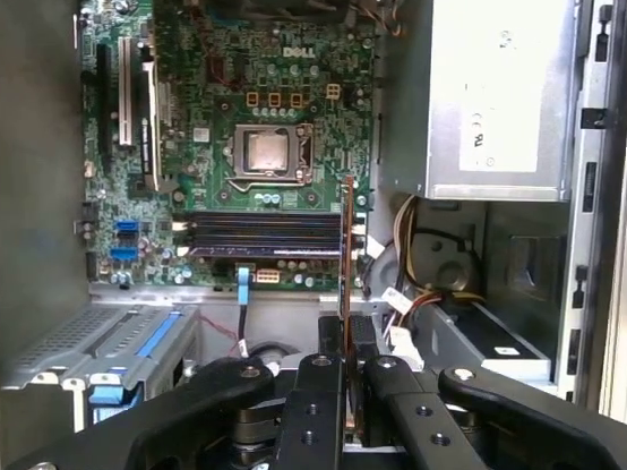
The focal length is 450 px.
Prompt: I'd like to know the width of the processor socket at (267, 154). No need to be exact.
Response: Approximately 2 inches.

